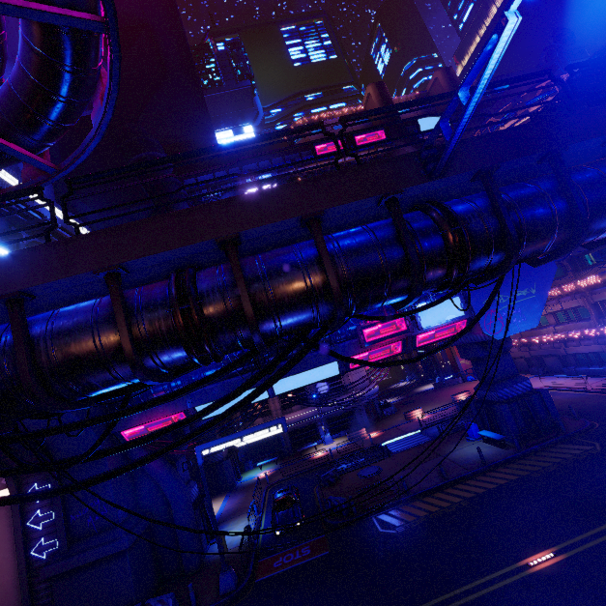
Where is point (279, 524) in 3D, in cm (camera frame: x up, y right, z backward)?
(-1405, -148, -1969)

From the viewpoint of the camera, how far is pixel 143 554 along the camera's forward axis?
17959 millimetres

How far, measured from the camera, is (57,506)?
17.0 metres

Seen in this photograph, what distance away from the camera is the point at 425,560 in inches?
554

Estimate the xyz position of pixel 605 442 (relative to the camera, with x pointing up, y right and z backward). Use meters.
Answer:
(-8.46, 18.43, -18.90)

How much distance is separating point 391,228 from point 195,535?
2297cm

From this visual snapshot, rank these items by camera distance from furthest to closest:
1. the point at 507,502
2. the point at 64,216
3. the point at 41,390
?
1. the point at 507,502
2. the point at 64,216
3. the point at 41,390

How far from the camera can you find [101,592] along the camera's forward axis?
16162 mm

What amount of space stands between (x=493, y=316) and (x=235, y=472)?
99.6 ft

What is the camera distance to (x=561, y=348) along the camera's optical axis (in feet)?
111

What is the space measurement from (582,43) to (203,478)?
109 m

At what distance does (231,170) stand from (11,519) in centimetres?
5253

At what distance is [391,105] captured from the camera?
20.2ft

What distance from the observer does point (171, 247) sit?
5.06m

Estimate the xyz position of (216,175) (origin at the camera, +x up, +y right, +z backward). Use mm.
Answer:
(23068, -15526, -55694)

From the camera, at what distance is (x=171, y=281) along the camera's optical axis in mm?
5308

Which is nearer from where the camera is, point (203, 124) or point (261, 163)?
point (261, 163)

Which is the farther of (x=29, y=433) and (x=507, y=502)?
(x=507, y=502)

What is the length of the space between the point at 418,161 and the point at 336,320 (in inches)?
128

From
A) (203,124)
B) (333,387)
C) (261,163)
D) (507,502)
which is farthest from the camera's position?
(203,124)

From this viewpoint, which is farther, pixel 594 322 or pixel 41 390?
pixel 594 322

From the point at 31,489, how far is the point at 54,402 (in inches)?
741

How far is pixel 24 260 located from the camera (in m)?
4.88
